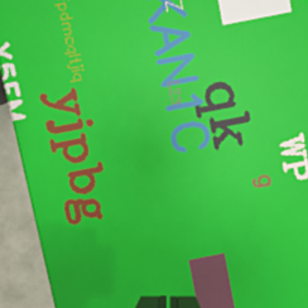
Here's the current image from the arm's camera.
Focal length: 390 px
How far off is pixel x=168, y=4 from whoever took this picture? About 21.5 cm from the camera.
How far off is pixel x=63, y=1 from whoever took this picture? About 21.8 cm from the camera.
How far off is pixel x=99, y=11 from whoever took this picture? About 21.8 cm from the camera.
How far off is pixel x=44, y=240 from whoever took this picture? About 23.0 cm from the camera.
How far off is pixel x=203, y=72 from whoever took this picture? About 21.8 cm from the camera.
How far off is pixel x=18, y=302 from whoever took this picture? About 102.8 cm from the camera.
